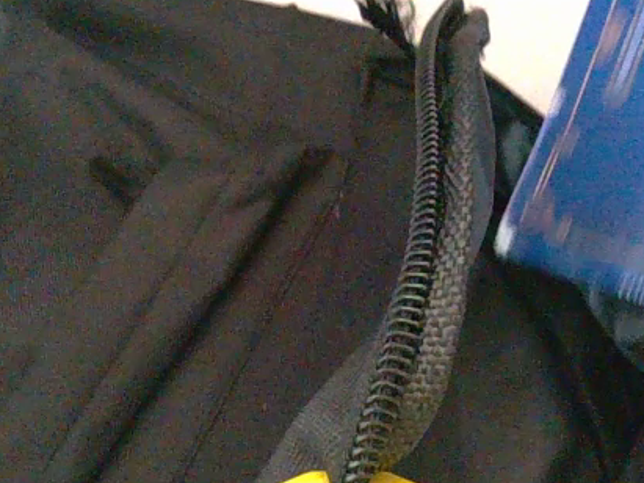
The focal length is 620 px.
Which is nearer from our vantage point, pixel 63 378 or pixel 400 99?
pixel 63 378

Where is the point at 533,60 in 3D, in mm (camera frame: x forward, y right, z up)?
(348, 119, 101)

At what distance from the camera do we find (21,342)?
0.798ft

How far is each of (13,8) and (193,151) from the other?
0.12 meters

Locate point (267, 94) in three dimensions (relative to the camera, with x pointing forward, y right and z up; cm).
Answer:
(29.2, -2.5, 6.8)

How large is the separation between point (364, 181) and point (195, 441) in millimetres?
132

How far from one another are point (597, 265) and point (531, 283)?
0.192ft

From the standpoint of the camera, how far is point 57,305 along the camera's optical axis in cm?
25.2

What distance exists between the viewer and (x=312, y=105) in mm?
291

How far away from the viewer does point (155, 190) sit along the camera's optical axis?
10.51 inches

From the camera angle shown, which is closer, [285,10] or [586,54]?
[586,54]

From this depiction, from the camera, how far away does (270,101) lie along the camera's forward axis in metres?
0.29

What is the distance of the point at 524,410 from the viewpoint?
0.23 m

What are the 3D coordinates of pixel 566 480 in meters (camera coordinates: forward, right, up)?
(0.217, 0.089, -0.087)

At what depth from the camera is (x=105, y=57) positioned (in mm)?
305

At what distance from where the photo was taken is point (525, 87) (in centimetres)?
34.1

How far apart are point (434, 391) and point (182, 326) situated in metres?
0.16

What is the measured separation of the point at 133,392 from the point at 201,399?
2.5 centimetres

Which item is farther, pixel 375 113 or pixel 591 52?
pixel 375 113

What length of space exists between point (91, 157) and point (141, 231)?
5.1 cm

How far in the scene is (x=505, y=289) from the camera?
25.4 cm
